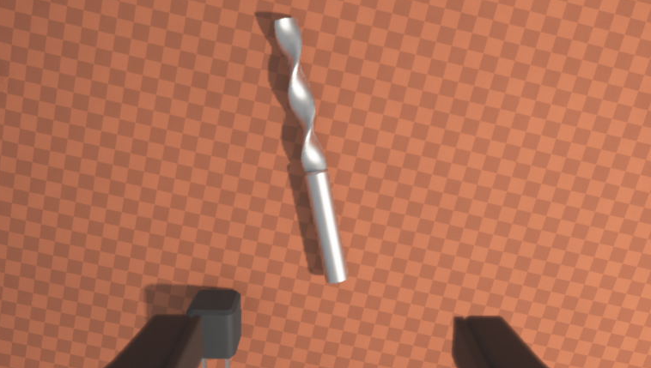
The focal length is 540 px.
- What distance separates the surface at (623, 330) from the charger near (218, 323)?
(A) 62 millimeters
(B) 118 millimeters
(C) 224 millimeters
(D) 33 millimeters
- (C)
- Please tell me the depth of the charger near (218, 323) as seen from the camera.
(A) 169 millimeters
(B) 711 millimeters
(C) 441 millimeters
(D) 273 millimeters
- (D)
- Find the distance between the surface at (489, 304) and the camera.
(A) 300 millimeters
(B) 162 millimeters
(C) 87 millimeters
- (A)
- depth of the surface at (603, 287)
(A) 90 millimeters
(B) 164 millimeters
(C) 298 millimeters
- (C)
- Estimate the camera's range to the surface at (355, 21).
(A) 265 millimeters
(B) 575 millimeters
(C) 390 millimeters
(D) 179 millimeters
- (A)
